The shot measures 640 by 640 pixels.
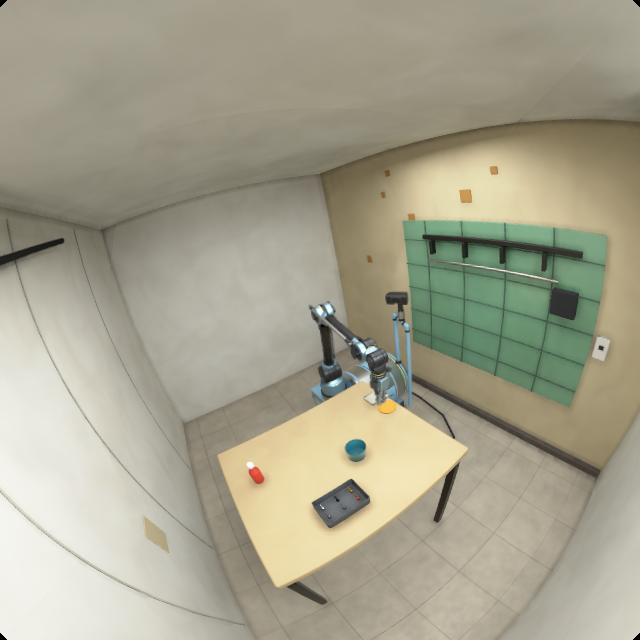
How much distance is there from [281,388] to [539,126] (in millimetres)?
3471

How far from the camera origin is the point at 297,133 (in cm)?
118.9

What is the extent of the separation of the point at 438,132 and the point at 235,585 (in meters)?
3.332

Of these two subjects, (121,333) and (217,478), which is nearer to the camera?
(121,333)

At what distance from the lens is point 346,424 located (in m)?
1.350

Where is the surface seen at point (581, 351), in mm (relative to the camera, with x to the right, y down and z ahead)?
(1664, 200, 1133)

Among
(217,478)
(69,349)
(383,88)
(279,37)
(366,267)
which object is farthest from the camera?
(366,267)

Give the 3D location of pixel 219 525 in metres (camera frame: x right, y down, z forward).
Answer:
(-0.781, 1.597, 1.568)

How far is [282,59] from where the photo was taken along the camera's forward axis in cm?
46.5

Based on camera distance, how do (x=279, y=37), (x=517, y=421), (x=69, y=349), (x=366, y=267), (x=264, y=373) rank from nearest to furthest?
1. (x=279, y=37)
2. (x=69, y=349)
3. (x=517, y=421)
4. (x=366, y=267)
5. (x=264, y=373)

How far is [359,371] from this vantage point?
2.041 meters

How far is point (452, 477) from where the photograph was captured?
1.084 m

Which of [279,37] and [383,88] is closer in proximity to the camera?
[279,37]

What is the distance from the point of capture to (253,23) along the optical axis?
29.2 centimetres

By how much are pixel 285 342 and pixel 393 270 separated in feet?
5.081

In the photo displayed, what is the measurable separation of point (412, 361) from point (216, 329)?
2.148 meters

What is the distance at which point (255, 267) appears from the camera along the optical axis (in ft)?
9.315

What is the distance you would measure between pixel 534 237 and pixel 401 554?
84.44 inches

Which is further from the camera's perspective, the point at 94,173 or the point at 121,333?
the point at 121,333

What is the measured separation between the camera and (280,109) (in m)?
0.821

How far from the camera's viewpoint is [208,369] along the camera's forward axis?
283.6cm

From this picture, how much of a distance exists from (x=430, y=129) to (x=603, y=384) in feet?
6.615

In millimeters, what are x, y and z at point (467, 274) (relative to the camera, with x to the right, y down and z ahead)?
(1109, -342, 1803)
